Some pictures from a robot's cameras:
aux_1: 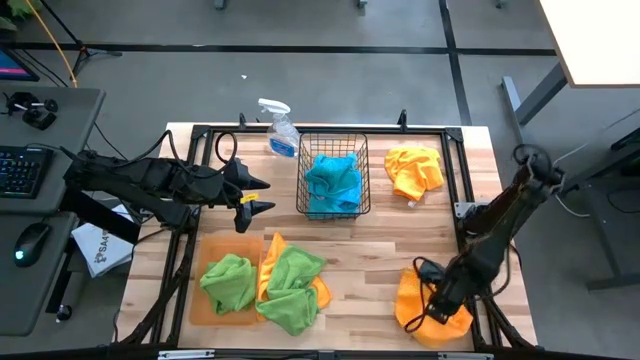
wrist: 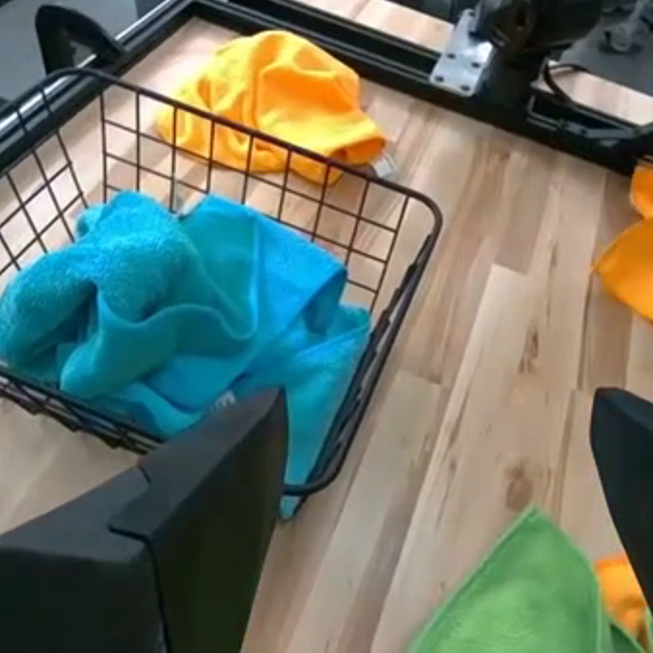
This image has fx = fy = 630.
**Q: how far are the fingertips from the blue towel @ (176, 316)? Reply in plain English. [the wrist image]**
The fingertips are 0.270 metres from the blue towel @ (176, 316).

